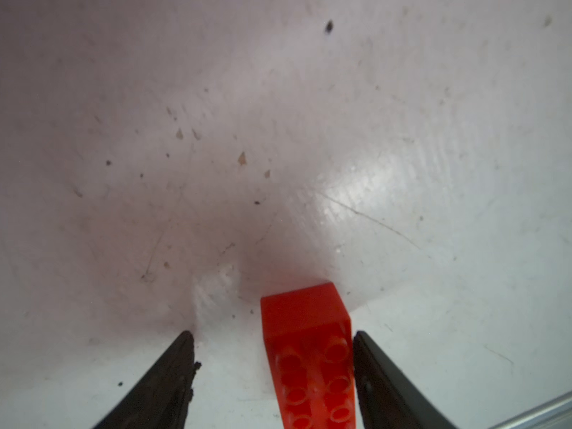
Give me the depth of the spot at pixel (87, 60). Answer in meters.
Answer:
0.063 m
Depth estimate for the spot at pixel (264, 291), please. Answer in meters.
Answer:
0.099 m
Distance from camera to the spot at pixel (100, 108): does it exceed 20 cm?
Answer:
no
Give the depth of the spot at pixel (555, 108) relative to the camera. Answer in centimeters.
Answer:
8.9 cm
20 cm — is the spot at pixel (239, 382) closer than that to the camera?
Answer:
yes
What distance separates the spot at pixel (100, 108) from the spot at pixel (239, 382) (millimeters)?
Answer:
121 mm
